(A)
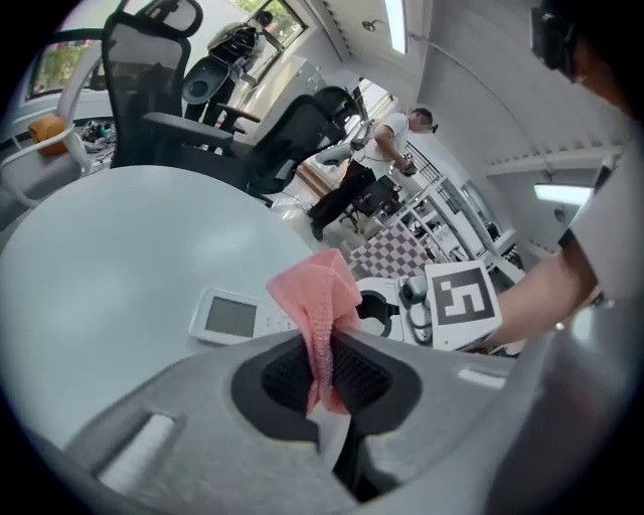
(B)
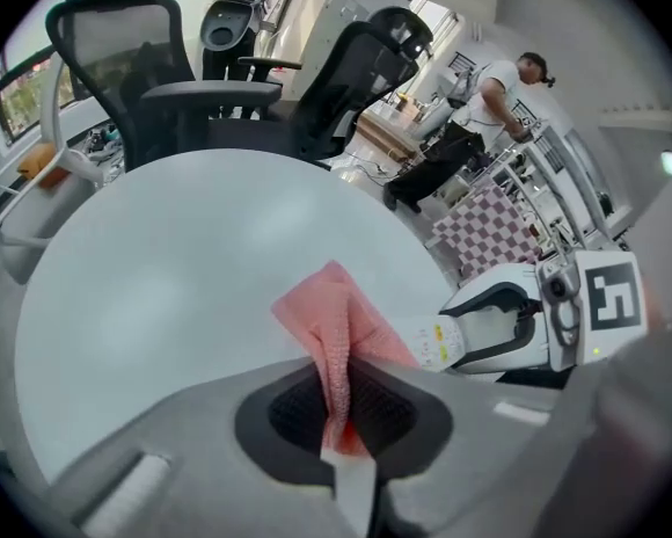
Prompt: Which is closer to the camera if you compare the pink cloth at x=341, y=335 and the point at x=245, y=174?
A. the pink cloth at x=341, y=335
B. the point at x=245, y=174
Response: A

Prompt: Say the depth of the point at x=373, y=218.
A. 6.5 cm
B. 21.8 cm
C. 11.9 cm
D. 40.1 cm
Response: B

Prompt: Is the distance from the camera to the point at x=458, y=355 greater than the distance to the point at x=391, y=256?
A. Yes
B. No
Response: B

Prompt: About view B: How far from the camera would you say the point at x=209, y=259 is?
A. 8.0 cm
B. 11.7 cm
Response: B

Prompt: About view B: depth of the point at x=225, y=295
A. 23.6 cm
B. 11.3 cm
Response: B

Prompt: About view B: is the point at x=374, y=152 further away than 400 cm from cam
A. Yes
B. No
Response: B

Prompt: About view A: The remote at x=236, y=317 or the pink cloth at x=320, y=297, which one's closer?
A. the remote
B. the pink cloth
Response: B

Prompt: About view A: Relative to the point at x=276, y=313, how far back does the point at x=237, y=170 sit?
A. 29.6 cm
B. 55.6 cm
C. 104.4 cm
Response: B

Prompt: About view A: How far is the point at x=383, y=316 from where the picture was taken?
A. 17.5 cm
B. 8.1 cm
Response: A

